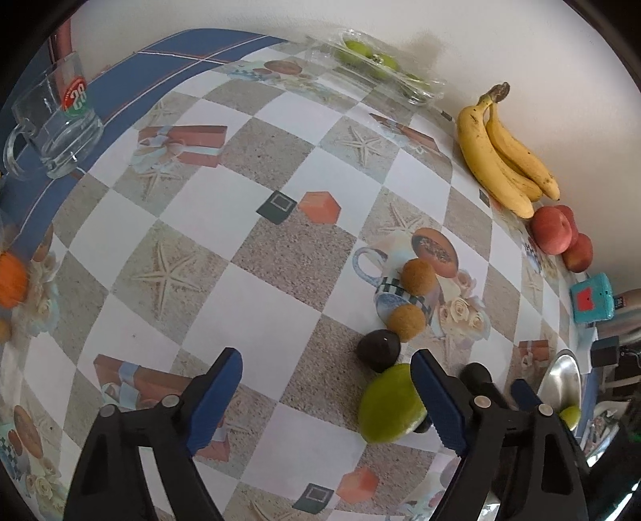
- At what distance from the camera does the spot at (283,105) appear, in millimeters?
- Looks like 193 mm.
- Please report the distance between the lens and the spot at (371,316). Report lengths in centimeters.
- Roughly 16 cm.
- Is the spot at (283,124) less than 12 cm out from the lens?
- No
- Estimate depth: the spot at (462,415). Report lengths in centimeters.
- Roughly 6 cm from the viewpoint.
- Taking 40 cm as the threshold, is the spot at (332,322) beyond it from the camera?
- No
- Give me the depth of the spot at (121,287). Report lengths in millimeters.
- The camera is 120 mm from the spot at (121,287).
